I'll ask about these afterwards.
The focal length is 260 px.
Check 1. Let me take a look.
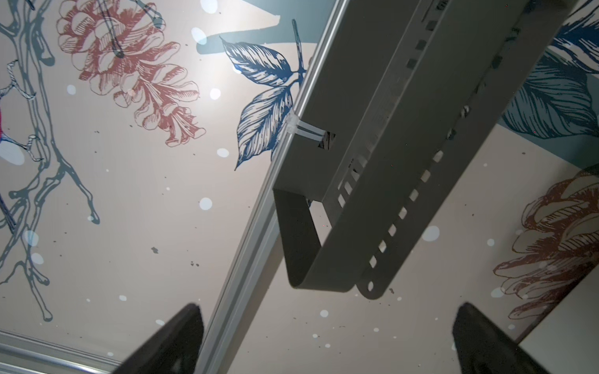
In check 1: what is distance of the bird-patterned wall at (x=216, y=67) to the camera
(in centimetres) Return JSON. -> {"value_cm": 28.5}
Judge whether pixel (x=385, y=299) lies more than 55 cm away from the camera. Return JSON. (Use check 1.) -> {"value": false}
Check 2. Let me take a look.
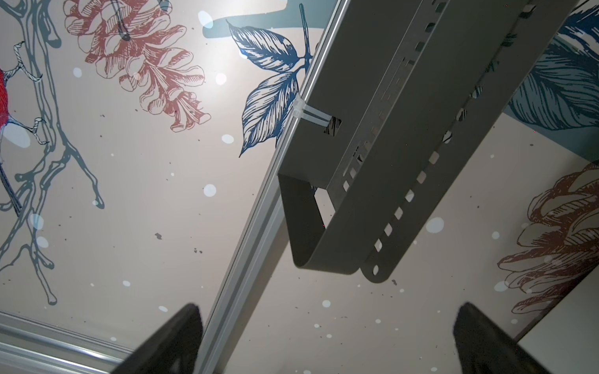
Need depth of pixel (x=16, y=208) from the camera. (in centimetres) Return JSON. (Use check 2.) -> {"value_cm": 38.6}
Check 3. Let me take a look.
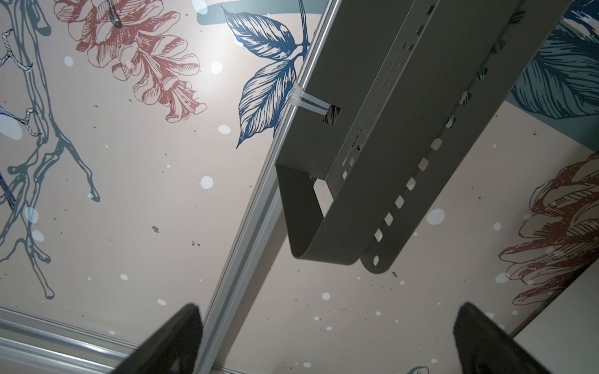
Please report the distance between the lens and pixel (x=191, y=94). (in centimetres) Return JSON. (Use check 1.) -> {"value_cm": 29.9}
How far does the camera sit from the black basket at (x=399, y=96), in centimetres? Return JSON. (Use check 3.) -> {"value_cm": 10.9}
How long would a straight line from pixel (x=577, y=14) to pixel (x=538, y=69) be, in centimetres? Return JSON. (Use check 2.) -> {"value_cm": 5.5}
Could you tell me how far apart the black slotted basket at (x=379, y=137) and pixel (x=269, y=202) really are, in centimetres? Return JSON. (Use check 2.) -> {"value_cm": 18.0}
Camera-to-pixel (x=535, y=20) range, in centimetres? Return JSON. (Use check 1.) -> {"value_cm": 10.7}
